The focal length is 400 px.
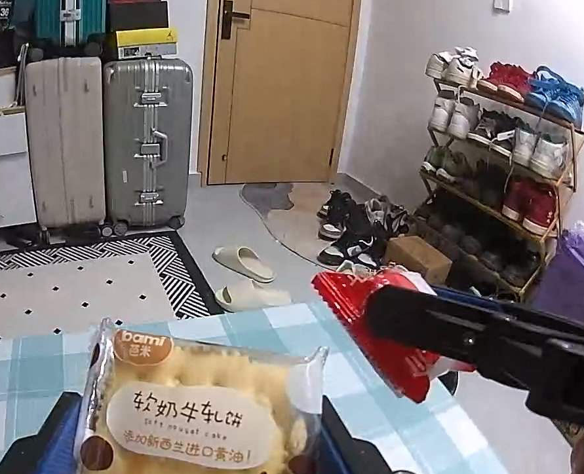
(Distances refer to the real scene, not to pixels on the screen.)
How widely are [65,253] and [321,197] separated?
174.3 cm

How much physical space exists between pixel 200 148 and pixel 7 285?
1.617 m

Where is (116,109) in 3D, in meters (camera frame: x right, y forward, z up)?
(-0.739, 1.617, 0.594)

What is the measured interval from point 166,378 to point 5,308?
63.77 inches

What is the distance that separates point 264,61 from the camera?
8.601 ft

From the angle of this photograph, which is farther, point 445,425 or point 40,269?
point 40,269

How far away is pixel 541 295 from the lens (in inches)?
61.65

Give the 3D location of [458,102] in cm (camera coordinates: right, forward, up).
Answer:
(86.1, 184.2, 68.5)

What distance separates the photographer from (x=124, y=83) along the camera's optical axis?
1.585 m

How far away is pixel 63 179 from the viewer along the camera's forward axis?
1.637 meters

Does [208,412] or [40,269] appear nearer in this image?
[208,412]

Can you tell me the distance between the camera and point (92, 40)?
4.987ft

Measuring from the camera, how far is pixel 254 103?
2723mm

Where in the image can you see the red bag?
(356,311)

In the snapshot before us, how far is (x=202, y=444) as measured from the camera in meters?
0.095

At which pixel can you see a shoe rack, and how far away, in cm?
(500, 165), 182.4 cm

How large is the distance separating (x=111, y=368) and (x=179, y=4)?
8.651 ft

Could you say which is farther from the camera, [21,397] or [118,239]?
[118,239]

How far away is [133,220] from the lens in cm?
185.3
